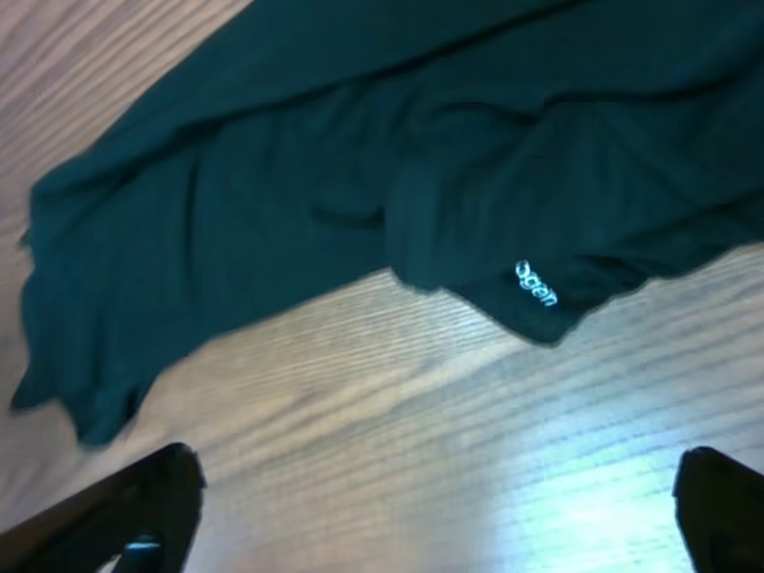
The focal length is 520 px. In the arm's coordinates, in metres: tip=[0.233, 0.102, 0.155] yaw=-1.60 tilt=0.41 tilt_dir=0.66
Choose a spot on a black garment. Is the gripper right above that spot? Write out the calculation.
Black garment: pixel (444, 140)
Going straight down, the gripper lands at: (526, 323)
Offset right in the picture ~ -0.038 m
Offset up in the picture ~ 0.084 m
Picture right, in the arm's axes = (cos(yaw), sin(yaw)) = (cos(-1.60), sin(-1.60)) = (-0.029, -1.000)
Picture up, in the arm's axes = (-sin(yaw), cos(yaw)) = (1.000, -0.029)
Move = offset right * picture right + offset up * picture up = -0.038 * (-0.029, -1.000) + 0.084 * (1.000, -0.029) = (0.085, 0.036) m
New position = tip + move = (0.233, 0.102) + (0.085, 0.036) = (0.318, 0.138) m
Length of the move = sqrt(0.085**2 + 0.036**2) = 0.092 m
Lined up (within 0.02 m)? 0.092 >= 0.02, so no
